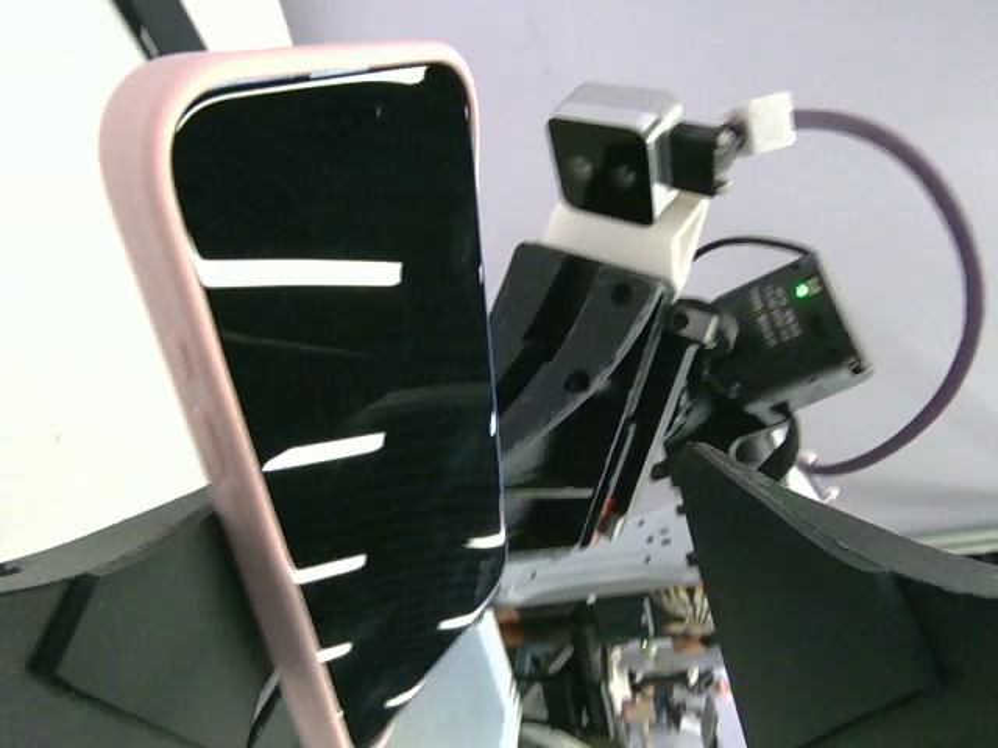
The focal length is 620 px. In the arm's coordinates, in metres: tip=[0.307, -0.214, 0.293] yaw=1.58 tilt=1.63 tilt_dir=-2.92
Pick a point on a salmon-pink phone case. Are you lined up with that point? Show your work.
Salmon-pink phone case: pixel (144, 112)
Going straight down, the gripper lands at: (493, 452)
Gap right in the image ≈ -0.093 m
Gap up in the image ≈ -0.022 m (measured in the arm's xy plane; from this camera angle, the point appears above the landing spot)
Image right, in the arm's axes = (cos(yaw), sin(yaw)) = (cos(1.58), sin(1.58)) = (-0.009, 1.000)
Image up, in the arm's axes = (-sin(yaw), cos(yaw)) = (-1.000, -0.009)
Move = gap right × image right + gap up × image up = -0.093 × (-0.009, 1.000) + (-0.022) × (-1.000, -0.009) = (0.023, -0.093) m
New position = tip + move = (0.307, -0.214) + (0.023, -0.093) = (0.330, -0.307) m
Distance to move = √(0.023² + (-0.093)²) = 0.096 m
Lined up (within 0.02 m)? 0.096 ≥ 0.02, so no
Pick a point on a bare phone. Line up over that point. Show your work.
Bare phone: pixel (292, 186)
Going straight down, the gripper lands at: (493, 452)
Gap right in the image ≈ -0.077 m
Gap up in the image ≈ -0.014 m (measured in the arm's xy plane; from this camera angle, the point appears above the landing spot)
Image right, in the arm's axes = (cos(yaw), sin(yaw)) = (cos(1.58), sin(1.58)) = (-0.009, 1.000)
Image up, in the arm's axes = (-sin(yaw), cos(yaw)) = (-1.000, -0.009)
Move = gap right × image right + gap up × image up = -0.077 × (-0.009, 1.000) + (-0.014) × (-1.000, -0.009) = (0.015, -0.077) m
New position = tip + move = (0.307, -0.214) + (0.015, -0.077) = (0.322, -0.291) m
Distance to move = √(0.015² + (-0.077)²) = 0.078 m
Lined up to begin with (within 0.02 m)? 0.078 ≥ 0.02, so no
